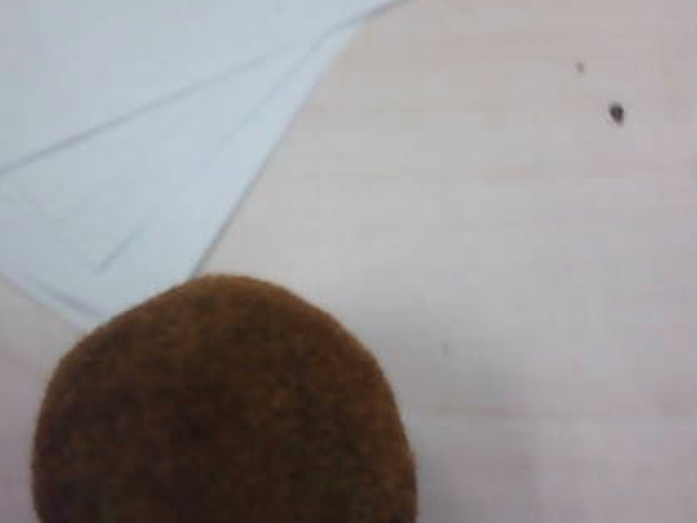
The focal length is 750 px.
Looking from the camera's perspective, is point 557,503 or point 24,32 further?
point 24,32

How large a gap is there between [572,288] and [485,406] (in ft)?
0.10

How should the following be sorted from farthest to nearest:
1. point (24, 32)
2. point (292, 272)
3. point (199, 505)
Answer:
point (24, 32)
point (292, 272)
point (199, 505)

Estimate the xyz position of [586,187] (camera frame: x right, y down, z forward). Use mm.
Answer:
(51, -16, 166)

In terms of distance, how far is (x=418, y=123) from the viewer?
0.18 m

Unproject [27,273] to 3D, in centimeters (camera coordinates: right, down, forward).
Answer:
(-7.2, 0.3, 16.4)

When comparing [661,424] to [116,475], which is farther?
[661,424]

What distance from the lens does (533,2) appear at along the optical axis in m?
0.19

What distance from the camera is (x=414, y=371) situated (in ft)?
0.49

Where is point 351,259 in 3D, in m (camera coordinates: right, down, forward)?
(0.001, -0.001, 0.162)

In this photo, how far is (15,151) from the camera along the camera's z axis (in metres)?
0.18

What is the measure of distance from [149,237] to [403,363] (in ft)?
0.21

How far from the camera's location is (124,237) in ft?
0.55

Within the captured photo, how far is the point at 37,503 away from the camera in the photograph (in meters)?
0.10

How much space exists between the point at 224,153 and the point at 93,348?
0.08 m

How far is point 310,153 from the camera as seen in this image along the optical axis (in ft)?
0.57

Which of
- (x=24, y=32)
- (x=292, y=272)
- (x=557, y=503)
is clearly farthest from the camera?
(x=24, y=32)

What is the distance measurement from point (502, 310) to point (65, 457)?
0.09 metres

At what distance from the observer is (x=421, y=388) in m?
0.15

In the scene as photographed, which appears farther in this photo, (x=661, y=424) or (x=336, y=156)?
(x=336, y=156)

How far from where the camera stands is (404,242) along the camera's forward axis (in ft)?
0.53

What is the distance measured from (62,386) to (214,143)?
0.09 meters

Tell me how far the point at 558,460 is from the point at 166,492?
7.8 cm
